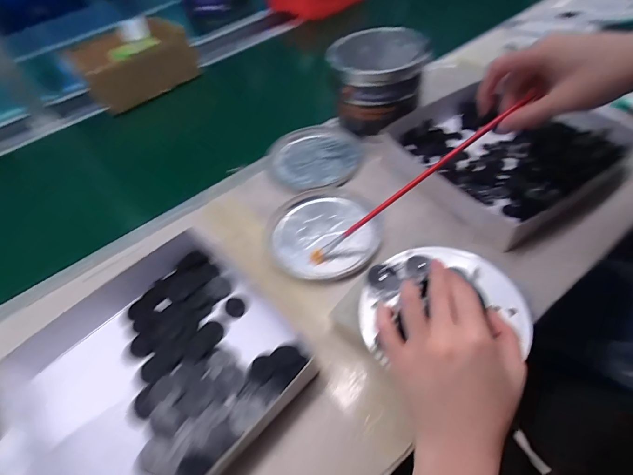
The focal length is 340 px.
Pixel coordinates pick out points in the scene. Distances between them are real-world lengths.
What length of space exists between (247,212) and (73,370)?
23.7 centimetres

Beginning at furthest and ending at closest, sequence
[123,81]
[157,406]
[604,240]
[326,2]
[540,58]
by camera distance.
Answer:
[326,2]
[123,81]
[604,240]
[157,406]
[540,58]

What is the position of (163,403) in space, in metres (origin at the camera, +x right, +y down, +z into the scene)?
(-0.132, 0.144, 0.289)

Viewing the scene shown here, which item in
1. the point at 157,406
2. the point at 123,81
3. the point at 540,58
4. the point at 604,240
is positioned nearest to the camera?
the point at 540,58

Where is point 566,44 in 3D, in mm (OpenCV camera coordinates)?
(184, -143, 247)

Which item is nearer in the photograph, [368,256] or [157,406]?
[157,406]

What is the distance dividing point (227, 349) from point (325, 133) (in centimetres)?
33.8

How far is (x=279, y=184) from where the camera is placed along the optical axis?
1.475 ft

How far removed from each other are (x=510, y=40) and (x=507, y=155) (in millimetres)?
308

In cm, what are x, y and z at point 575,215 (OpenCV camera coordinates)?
(27.5, -2.3, 35.6)

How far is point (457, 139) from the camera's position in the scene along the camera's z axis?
453 millimetres

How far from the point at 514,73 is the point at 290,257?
0.264 meters

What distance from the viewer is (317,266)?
0.362 meters

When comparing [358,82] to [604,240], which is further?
[358,82]

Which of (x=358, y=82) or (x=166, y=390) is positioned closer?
(x=166, y=390)

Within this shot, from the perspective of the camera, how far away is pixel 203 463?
0.820 ft

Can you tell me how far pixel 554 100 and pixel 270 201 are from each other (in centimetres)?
30.7

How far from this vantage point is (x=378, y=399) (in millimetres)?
266

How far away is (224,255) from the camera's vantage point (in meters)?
0.374

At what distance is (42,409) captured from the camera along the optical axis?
0.956ft

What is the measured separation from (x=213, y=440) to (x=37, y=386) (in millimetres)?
178

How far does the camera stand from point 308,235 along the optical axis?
392 mm

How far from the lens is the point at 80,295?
370mm
